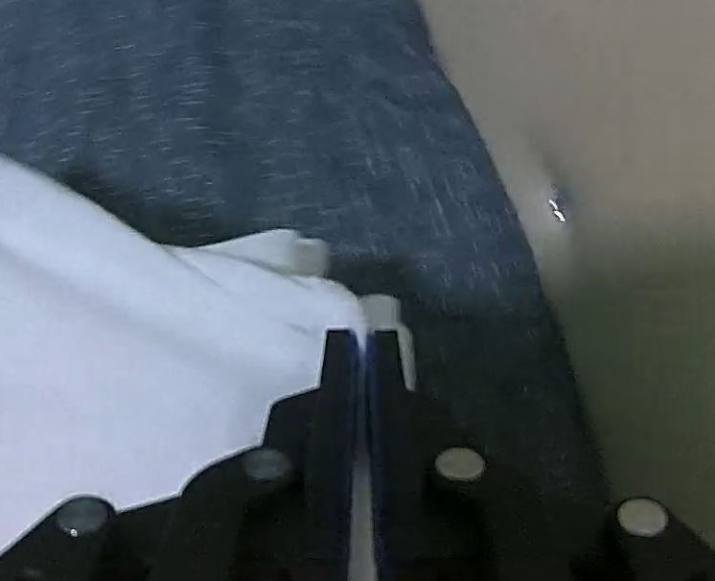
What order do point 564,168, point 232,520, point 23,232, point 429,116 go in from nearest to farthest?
point 232,520
point 23,232
point 564,168
point 429,116

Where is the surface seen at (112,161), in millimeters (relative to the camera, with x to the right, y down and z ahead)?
(-135, -67, 297)

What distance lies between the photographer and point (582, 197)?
0.733 feet

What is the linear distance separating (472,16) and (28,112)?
10.60 inches

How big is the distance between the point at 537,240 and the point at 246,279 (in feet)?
0.54

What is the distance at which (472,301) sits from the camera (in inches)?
10.67

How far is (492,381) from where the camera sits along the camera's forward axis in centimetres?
25.9

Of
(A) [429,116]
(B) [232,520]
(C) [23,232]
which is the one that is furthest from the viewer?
(A) [429,116]

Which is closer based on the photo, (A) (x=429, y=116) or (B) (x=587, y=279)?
(B) (x=587, y=279)

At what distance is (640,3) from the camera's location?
0.512 feet

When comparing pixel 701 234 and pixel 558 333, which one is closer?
pixel 701 234

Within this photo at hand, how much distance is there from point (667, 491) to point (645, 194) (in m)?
0.12

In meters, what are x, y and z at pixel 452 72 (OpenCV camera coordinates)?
(0.054, -0.120, 0.306)

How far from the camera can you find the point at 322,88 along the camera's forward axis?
30.8 cm

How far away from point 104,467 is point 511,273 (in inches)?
7.92

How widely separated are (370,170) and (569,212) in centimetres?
10.5

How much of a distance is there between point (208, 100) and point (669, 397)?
27.4cm

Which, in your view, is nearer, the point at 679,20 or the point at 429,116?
the point at 679,20

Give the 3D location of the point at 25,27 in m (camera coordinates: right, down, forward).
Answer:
(-0.233, -0.173, 0.329)

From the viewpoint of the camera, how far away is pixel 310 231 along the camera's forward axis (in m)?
0.28

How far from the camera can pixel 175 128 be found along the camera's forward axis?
0.30 metres

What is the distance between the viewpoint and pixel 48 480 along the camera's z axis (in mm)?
141

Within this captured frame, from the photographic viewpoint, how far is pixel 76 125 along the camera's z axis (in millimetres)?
306
